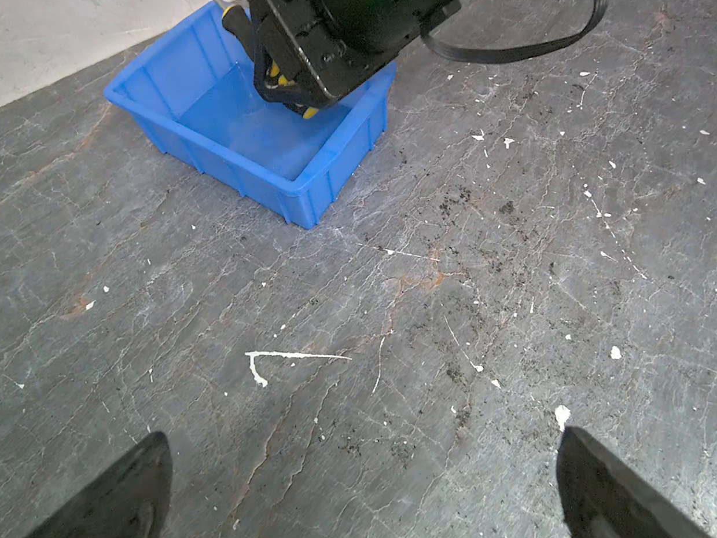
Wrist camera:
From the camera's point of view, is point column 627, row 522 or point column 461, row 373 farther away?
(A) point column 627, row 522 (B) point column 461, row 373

(B)

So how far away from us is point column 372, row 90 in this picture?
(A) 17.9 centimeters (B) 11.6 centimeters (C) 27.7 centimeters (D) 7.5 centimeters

(C)

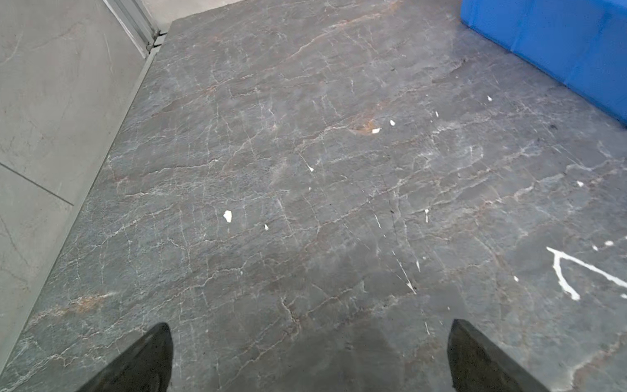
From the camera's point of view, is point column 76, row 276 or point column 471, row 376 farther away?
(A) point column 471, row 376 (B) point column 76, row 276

(B)

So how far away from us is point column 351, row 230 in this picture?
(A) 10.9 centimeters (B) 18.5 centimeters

(B)

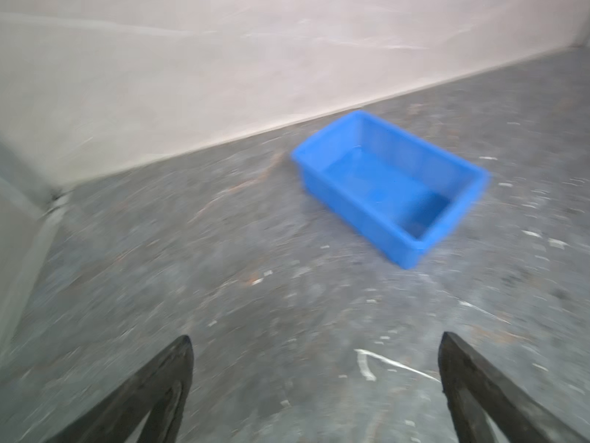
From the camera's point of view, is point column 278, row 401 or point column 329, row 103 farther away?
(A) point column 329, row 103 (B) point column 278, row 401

(A)

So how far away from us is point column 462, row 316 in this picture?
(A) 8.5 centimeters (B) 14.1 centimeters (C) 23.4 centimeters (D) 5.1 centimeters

(C)

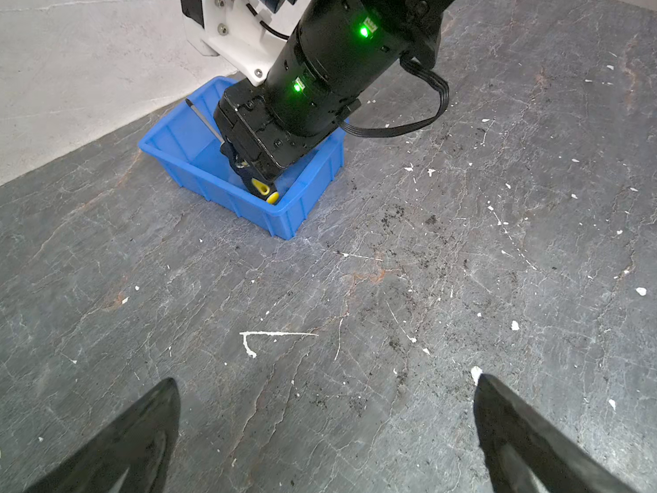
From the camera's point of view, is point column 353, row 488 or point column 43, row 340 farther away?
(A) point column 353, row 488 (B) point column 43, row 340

(B)

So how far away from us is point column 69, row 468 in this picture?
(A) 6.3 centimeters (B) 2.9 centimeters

(A)

